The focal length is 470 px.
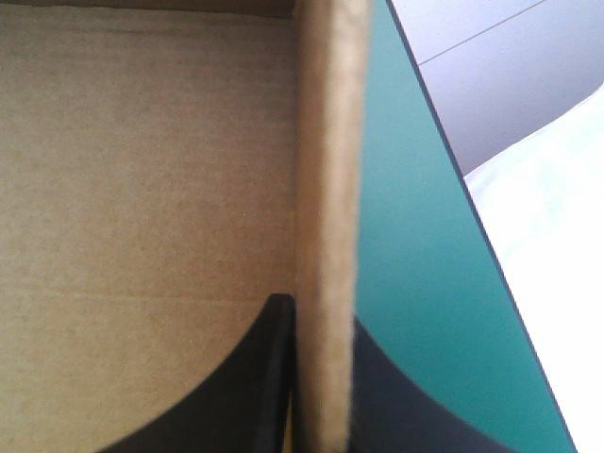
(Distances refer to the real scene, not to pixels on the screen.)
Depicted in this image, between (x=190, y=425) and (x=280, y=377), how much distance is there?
2.3 cm

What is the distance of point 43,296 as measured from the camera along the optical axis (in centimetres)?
16.2

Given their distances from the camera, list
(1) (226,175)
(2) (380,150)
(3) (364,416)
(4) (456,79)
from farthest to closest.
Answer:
(4) (456,79) → (2) (380,150) → (1) (226,175) → (3) (364,416)

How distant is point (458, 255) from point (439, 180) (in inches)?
1.43

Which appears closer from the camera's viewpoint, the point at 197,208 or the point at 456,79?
the point at 197,208

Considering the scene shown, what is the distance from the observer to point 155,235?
15.9 cm

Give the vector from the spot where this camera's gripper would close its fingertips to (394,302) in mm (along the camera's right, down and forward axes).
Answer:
(42, 13, 93)

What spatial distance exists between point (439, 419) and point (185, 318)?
11.1cm

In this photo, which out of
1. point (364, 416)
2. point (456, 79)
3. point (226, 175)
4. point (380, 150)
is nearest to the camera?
point (364, 416)

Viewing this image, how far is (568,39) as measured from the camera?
288mm

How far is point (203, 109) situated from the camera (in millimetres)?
156

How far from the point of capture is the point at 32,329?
0.163m

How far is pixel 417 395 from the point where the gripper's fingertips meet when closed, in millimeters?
50

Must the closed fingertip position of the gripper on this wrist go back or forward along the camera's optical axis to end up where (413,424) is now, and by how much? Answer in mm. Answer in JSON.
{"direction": "back", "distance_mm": 56}

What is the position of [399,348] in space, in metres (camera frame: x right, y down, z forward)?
(0.046, 0.068, 0.219)

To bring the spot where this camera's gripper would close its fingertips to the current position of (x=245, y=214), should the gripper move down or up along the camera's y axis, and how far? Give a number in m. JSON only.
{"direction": "up", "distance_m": 0.029}

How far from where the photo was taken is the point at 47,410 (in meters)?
0.166

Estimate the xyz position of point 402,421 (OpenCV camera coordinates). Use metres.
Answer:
(0.015, 0.031, 0.067)

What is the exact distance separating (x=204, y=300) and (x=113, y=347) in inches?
1.42

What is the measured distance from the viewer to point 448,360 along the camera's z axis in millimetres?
223

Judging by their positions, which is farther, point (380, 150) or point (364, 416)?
point (380, 150)

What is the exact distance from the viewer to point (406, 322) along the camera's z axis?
21.8 centimetres

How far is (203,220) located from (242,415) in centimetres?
9.7

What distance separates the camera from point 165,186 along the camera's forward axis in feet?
0.517

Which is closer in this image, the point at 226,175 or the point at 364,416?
the point at 364,416

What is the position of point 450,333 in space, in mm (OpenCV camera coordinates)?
(70, 61, 221)
